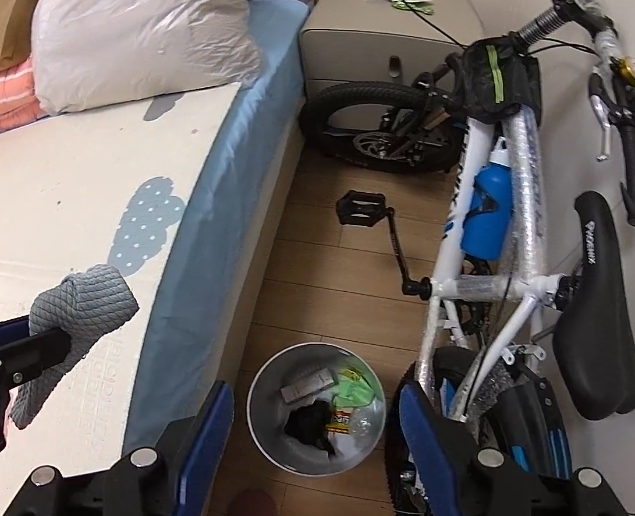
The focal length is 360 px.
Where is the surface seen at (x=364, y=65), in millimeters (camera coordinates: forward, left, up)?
(768, -111, 465)

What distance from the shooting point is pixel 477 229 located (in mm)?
508

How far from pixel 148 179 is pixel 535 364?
0.617 meters

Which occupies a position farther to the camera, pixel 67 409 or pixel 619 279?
pixel 67 409

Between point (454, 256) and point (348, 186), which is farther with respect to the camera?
point (348, 186)

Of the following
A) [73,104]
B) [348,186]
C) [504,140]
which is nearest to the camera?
[504,140]

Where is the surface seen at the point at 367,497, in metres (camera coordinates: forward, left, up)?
(0.681, -0.117, -0.542)

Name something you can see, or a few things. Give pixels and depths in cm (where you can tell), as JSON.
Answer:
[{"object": "round metal trash bin", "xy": [270, 391]}, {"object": "white bicycle", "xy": [492, 216], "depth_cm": 48.9}, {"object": "nightstand", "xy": [375, 29], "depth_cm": 68.5}]

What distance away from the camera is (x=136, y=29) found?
462 mm

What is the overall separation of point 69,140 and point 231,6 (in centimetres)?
41.9

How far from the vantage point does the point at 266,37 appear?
0.692 metres

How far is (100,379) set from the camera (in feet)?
1.169

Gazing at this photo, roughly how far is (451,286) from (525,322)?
182 mm

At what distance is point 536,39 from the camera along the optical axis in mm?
390

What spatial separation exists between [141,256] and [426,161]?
75.8cm

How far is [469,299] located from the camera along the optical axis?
0.533 metres

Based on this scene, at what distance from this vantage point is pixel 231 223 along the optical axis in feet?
1.879

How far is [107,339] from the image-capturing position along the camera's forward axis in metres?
0.379
